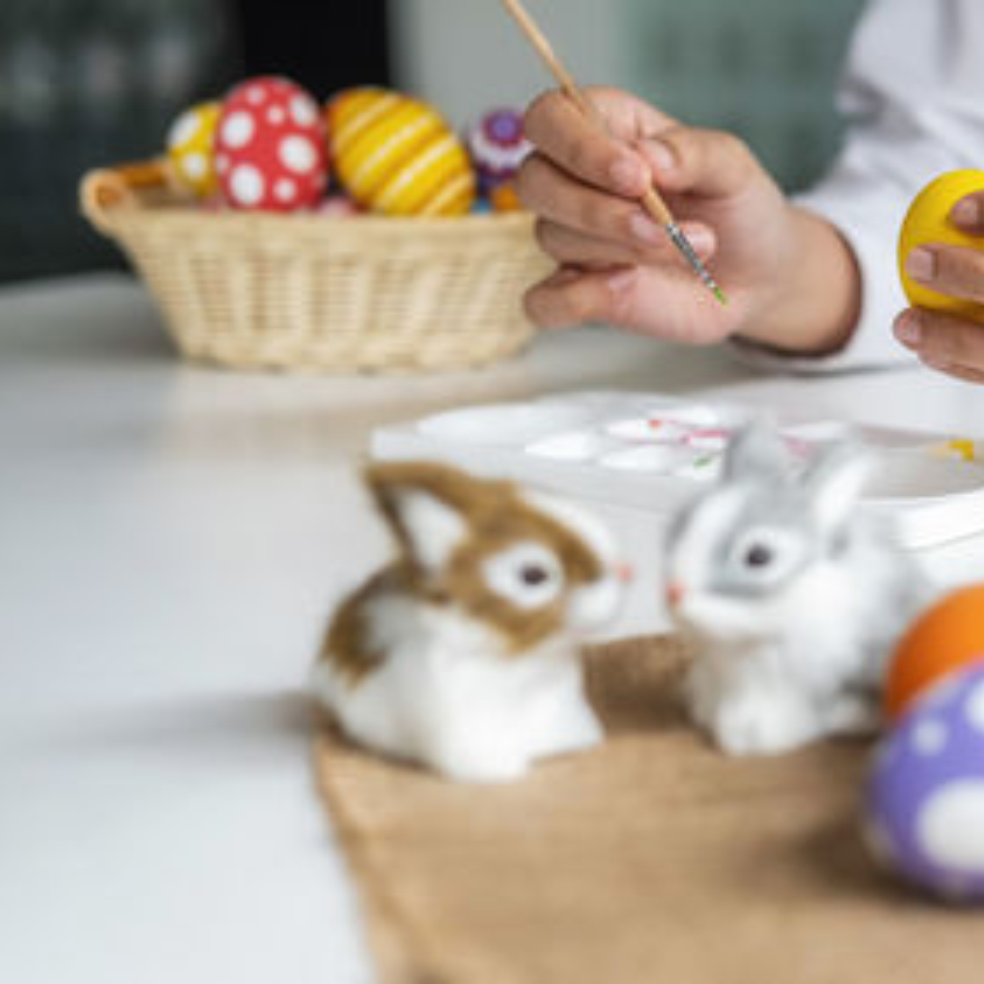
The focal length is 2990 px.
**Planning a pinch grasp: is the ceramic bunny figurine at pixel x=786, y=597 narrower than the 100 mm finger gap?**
Yep.

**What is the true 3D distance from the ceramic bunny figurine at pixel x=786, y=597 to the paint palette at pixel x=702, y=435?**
~315 mm.

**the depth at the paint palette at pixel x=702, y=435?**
~865 mm.

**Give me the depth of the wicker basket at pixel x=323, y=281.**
~1086 mm.

